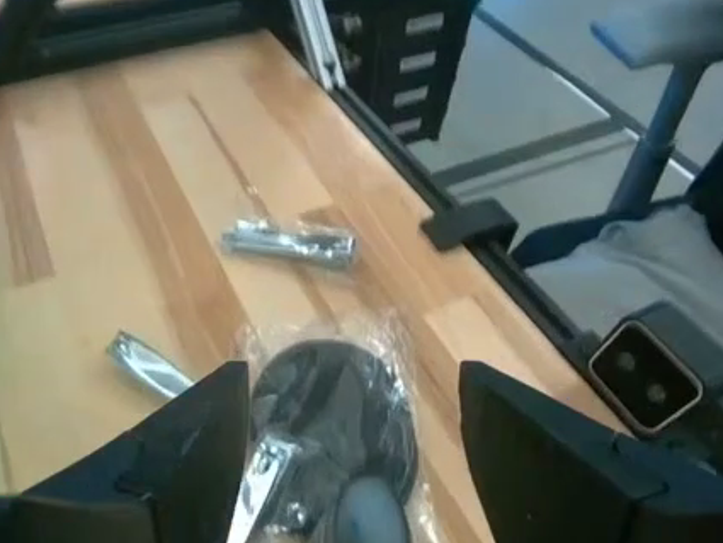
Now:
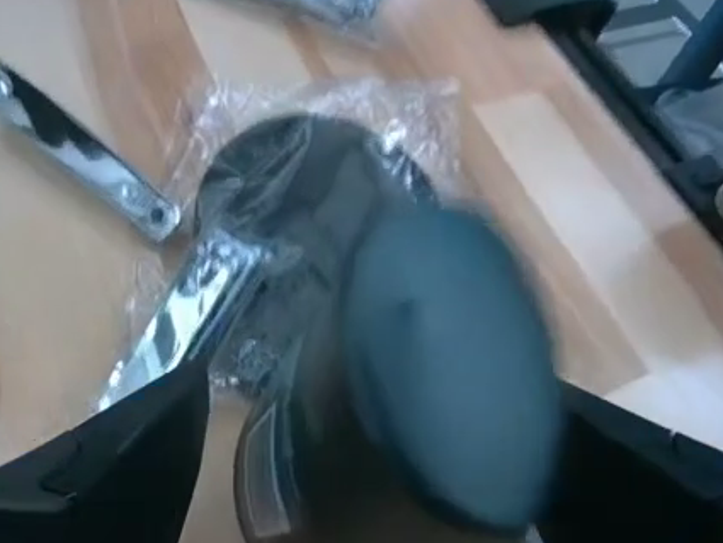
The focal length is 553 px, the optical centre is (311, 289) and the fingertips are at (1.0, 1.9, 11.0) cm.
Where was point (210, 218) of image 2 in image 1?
[261, 425]
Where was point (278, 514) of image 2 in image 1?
out of view
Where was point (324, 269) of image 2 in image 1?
[333, 453]
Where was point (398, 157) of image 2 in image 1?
[375, 367]
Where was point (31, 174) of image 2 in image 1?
[146, 404]
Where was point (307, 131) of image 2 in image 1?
[315, 356]
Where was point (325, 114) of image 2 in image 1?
[326, 339]
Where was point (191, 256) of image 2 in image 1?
[254, 450]
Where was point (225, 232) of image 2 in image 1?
[272, 436]
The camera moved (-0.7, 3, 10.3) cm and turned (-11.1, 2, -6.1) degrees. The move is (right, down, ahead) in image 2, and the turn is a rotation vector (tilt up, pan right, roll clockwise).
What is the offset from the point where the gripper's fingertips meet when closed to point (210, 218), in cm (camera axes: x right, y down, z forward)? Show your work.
Match in image 1: (261, 425)
Lens distortion: small
Corrected for the turn = (261, 425) rotated by (11.1, -2, 6.1) degrees = (235, 309)
Disparity in y = 309 - 218 = 91 px
Pixels from centre = 309 - 289 = 20 px
Depth = (focal length * move down - pixels from centre * move ahead) / disparity = (553 * 3 - 20 * 10.3) / 91 = (1659 - 206) / 91 = 1453 / 91 = 16.0 cm
Right of the camera = (x - centre x) * depth / focal length = (210 - 311) * 16.0 / 553 = -2.9 cm
Down from the camera = (y - centre y) * depth / focal length = (218 - 289) * 16.0 / 553 = -2.1 cm
Offset = (right, down, depth) - fingertips = (-2.9, -2.1, 16.0) - (1.0, 1.9, 11.0) = (-3.9, -4.0, 5.0) cm
Between the fingers? no
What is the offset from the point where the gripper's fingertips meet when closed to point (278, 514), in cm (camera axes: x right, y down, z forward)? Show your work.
Match in image 1: out of view, so can't triangulate
Depth ≈ 9.4 cm
Right of the camera = (x - centre x) * depth / focal length = (278 - 311) * 9.4 / 553 = -0.6 cm
Down from the camera = (y - centre y) * depth / focal length = (514 - 289) * 9.4 / 553 = 3.8 cm
Offset = (right, down, depth) - fingertips = (-0.6, 3.8, 9.4) - (1.0, 1.9, 11.0) = (-1.6, 1.9, -1.6) cm
Between the fingers? maybe
